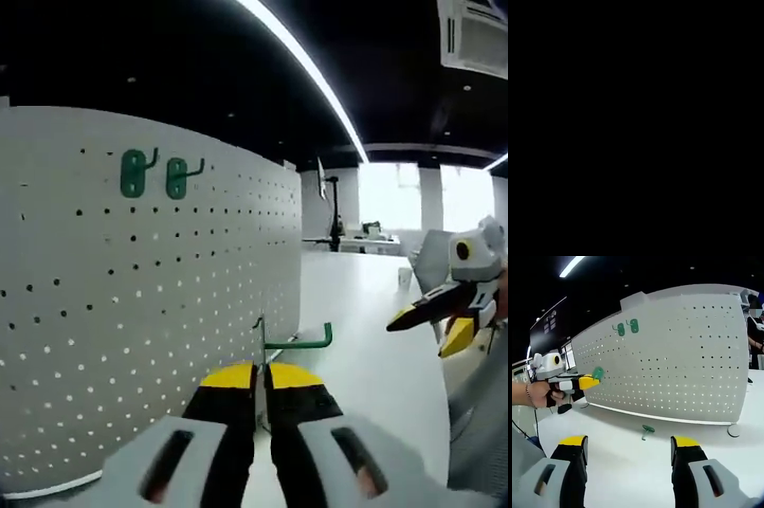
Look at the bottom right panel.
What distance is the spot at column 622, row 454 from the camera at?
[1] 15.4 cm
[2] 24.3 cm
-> [2] 24.3 cm
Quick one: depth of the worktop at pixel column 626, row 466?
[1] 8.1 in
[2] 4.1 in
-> [1] 8.1 in
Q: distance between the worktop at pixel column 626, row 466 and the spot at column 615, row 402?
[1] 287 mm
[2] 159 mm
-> [1] 287 mm
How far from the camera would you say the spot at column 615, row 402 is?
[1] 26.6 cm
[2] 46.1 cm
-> [2] 46.1 cm
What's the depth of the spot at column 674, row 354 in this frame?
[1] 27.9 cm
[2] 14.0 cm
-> [1] 27.9 cm
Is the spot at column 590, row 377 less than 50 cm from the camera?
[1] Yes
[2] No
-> [1] Yes
